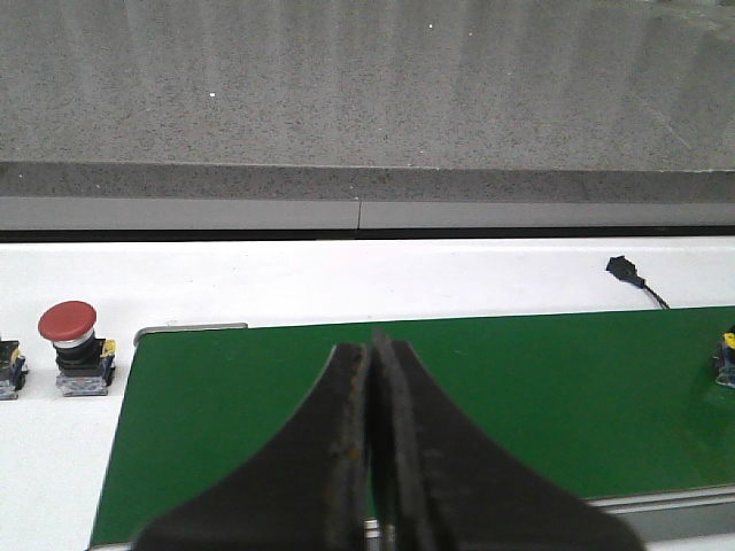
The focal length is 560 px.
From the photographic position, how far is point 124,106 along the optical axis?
0.61 m

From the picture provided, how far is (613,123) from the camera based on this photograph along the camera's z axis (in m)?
0.67

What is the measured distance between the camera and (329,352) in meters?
0.41

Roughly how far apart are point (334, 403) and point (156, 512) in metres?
0.29

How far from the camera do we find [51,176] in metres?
0.53

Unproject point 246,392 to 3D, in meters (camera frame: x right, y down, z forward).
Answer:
(-0.082, 0.095, 0.379)

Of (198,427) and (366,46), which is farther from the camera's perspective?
(366,46)

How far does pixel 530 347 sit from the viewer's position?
1.402ft

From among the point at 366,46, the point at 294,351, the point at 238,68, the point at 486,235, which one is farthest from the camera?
the point at 366,46

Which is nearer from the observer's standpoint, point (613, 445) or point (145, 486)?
point (145, 486)

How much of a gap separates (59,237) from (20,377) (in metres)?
0.19

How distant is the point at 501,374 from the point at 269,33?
604 mm

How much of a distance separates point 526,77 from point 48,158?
1.899ft

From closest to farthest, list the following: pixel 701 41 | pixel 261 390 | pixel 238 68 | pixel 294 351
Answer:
pixel 261 390 < pixel 294 351 < pixel 238 68 < pixel 701 41

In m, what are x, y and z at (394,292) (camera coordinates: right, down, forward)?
(0.026, 0.042, 0.562)

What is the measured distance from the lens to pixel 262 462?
0.06 meters

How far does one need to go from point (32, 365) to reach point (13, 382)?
0.117 feet

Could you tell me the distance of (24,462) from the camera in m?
0.40

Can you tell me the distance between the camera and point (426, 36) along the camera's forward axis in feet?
2.78

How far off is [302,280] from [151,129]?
22.1 cm

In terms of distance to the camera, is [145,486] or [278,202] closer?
[145,486]

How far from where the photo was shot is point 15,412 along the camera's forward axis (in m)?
0.43

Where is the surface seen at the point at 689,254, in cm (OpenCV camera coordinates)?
(36.4, 0.5, 64.3)
